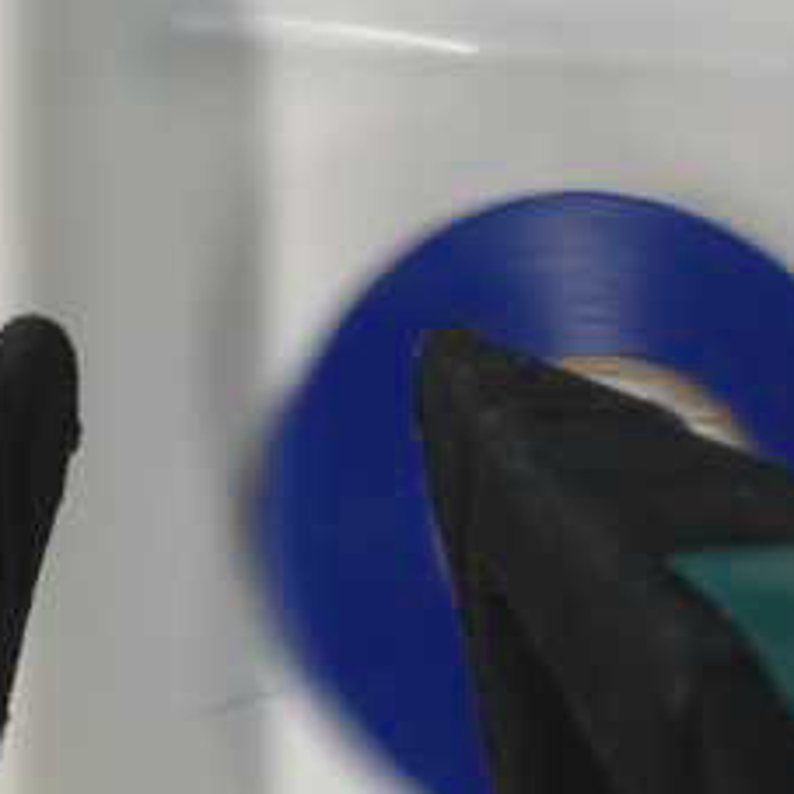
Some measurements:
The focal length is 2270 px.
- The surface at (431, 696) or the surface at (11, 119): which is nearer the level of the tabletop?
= surface at (431, 696)
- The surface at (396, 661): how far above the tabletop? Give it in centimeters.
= 1.8
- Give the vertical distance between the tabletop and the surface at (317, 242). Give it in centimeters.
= 0.0
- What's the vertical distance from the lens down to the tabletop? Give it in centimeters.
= 25.9
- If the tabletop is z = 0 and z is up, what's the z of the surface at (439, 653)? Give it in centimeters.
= 1.8
